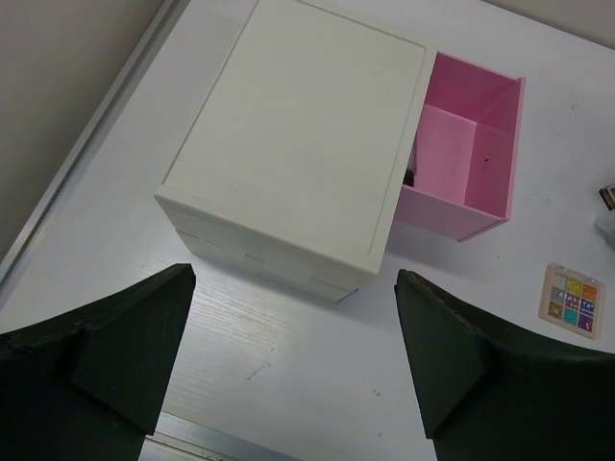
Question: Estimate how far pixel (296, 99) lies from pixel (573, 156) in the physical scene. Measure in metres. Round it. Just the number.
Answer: 0.44

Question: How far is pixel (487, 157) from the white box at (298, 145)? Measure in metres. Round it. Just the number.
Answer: 0.20

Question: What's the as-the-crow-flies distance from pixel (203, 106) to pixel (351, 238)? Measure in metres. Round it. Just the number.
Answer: 0.15

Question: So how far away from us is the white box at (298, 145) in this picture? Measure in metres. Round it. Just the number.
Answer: 0.29

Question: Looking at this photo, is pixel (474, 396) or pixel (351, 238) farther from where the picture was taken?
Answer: pixel (351, 238)

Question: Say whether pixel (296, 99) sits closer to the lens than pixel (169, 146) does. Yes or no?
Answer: yes

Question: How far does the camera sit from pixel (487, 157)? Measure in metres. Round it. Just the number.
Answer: 0.36

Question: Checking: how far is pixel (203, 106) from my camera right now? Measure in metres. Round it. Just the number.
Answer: 0.29

